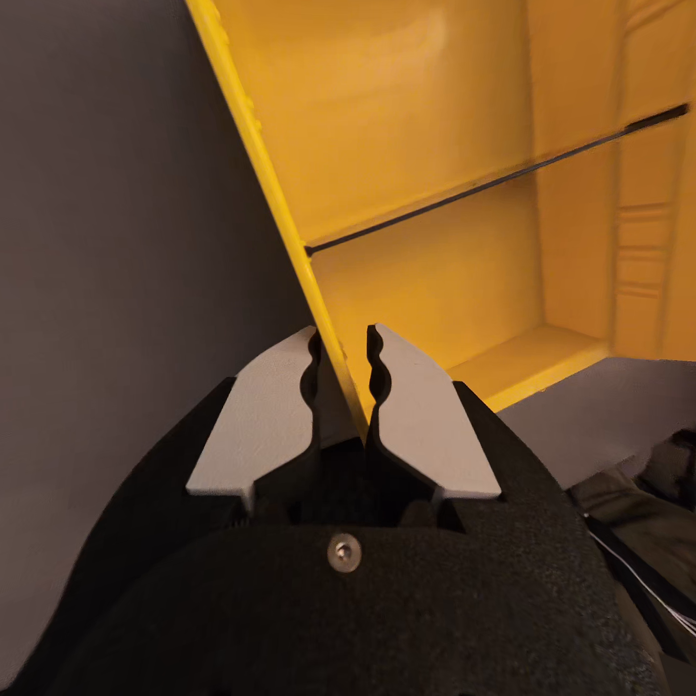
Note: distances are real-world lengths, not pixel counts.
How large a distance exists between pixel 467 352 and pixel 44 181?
11.12 inches

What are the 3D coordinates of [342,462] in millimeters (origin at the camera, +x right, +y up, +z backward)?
(-5, -90, -229)

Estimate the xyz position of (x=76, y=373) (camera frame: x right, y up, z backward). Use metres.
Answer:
(-0.162, -0.015, -0.174)

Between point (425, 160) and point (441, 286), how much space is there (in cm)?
8.4

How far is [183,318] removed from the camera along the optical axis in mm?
180

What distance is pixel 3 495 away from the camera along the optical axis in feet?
0.60

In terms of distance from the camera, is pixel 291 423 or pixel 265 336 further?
pixel 265 336

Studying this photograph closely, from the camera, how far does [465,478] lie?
6.6 centimetres

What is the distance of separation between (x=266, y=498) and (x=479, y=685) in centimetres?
4.5

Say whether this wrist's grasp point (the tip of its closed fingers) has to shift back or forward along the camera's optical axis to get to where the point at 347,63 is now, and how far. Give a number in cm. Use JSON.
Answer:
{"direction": "forward", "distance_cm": 1.9}

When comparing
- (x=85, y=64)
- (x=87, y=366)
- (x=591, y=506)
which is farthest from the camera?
(x=591, y=506)

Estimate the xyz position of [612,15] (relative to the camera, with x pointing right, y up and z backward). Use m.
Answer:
(0.135, 0.169, -0.149)

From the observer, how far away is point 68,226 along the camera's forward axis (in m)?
0.15

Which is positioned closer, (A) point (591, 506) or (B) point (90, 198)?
(B) point (90, 198)

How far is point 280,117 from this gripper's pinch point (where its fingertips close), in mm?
125

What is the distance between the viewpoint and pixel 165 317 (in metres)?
0.18

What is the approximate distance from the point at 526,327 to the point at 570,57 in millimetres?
174

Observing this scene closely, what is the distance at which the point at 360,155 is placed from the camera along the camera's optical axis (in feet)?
0.59

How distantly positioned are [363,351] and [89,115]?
19.4cm

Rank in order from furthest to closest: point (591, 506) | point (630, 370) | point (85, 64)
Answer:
point (591, 506)
point (630, 370)
point (85, 64)

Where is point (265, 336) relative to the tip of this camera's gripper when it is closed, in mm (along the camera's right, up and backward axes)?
(-55, -1, -53)

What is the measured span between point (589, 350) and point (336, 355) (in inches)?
8.13

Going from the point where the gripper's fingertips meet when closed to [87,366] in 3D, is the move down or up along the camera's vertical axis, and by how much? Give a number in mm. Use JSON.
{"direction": "down", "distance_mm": 19}

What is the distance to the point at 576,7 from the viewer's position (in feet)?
0.53

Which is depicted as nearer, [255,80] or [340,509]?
[255,80]

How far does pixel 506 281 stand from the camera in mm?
236

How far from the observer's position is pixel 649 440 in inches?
14.22
